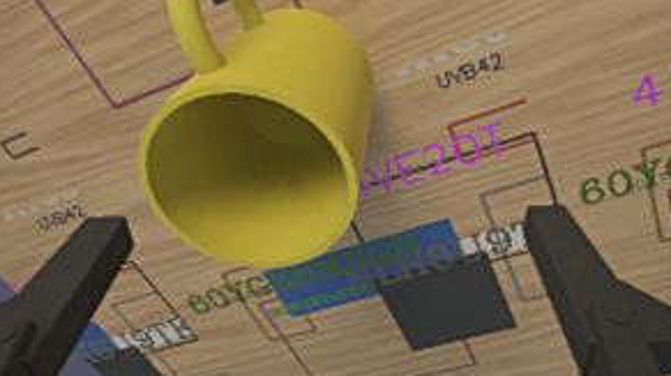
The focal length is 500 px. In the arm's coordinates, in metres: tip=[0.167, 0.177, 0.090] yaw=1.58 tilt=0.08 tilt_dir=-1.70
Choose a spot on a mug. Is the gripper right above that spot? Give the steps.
Mug: at (252, 146)
Going straight down, the gripper lands at: (372, 32)
Gap right in the picture ≈ -0.061 m
Gap up in the picture ≈ -0.054 m
Picture right, in the arm's axes = (cos(yaw), sin(yaw)) = (cos(1.58), sin(1.58)) = (-0.009, 1.000)
Picture up, in the arm's axes = (-sin(yaw), cos(yaw)) = (-1.000, -0.009)
Move = gap right · picture right + gap up · picture up = -0.061 · (-0.009, 1.000) + (-0.054) · (-1.000, -0.009) = (0.055, -0.061) m
Target = tip + move = (0.167, 0.177) + (0.055, -0.061) = (0.222, 0.116) m
Length of the move = √(0.055² + (-0.061)²) = 0.082 m
Lined up (within 0.02 m)? 0.082 ≥ 0.02, so no
